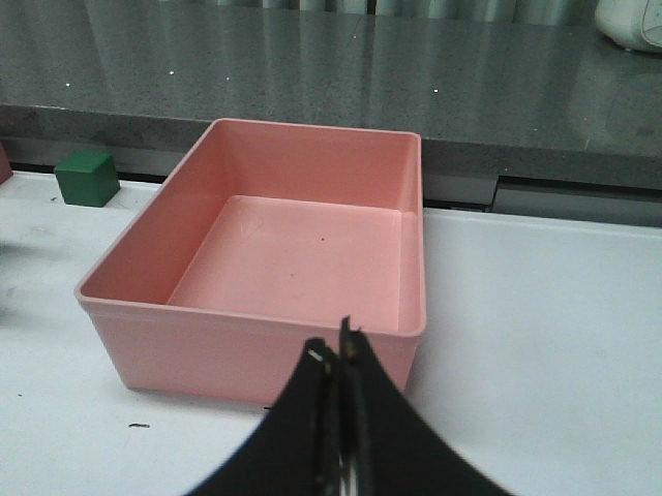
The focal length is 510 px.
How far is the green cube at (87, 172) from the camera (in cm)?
62.3
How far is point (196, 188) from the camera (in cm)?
53.4
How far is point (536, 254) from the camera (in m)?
0.566
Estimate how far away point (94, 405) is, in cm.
39.4
